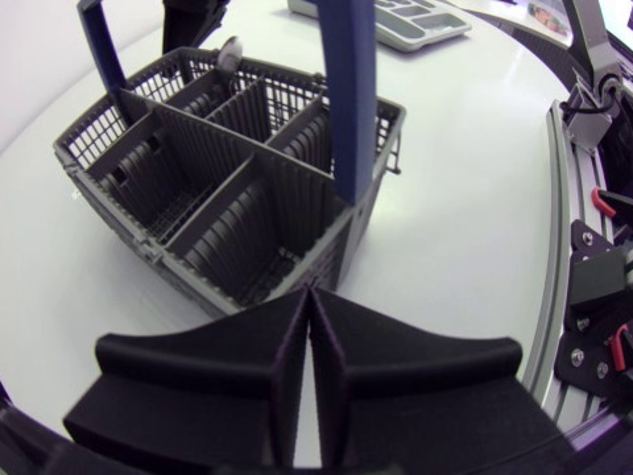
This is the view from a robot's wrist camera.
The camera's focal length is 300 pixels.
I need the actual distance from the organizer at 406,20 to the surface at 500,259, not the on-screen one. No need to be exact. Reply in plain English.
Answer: Straight-line distance, the organizer at 406,20 to the surface at 500,259: 46 cm.
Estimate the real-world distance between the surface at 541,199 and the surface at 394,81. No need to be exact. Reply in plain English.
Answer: The distance from the surface at 541,199 to the surface at 394,81 is 26 cm.
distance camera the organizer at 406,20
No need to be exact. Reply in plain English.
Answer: From where the picture was taken, the organizer at 406,20 is about 43 cm away.
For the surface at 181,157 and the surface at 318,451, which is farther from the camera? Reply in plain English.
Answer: Depth comparison of the surface at 181,157 and the surface at 318,451: the farther is the surface at 181,157.
